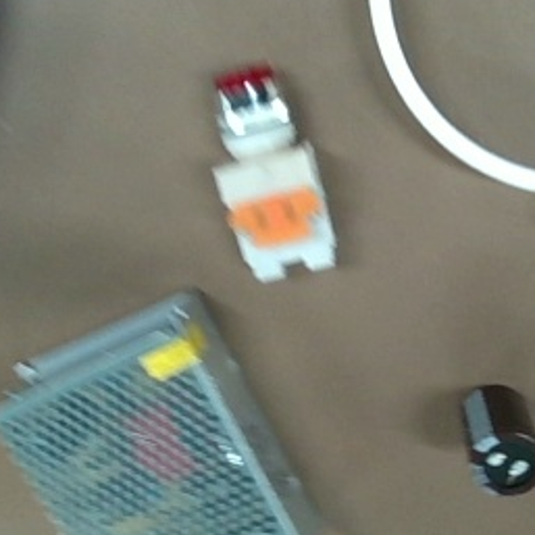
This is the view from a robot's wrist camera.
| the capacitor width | 1.1 inches |
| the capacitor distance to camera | 12.4 inches |
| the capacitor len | 2.0 inches |
